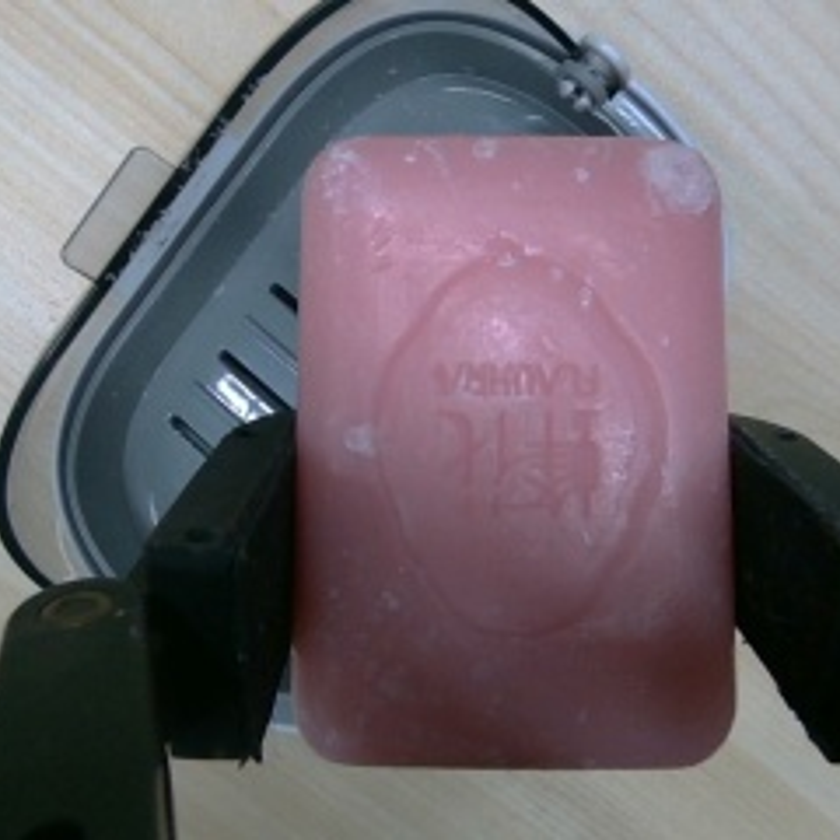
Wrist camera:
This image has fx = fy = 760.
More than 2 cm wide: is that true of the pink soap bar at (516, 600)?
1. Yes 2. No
1.
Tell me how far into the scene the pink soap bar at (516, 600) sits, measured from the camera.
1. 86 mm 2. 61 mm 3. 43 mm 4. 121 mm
1.
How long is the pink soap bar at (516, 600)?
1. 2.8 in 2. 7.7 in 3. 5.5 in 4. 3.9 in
1.
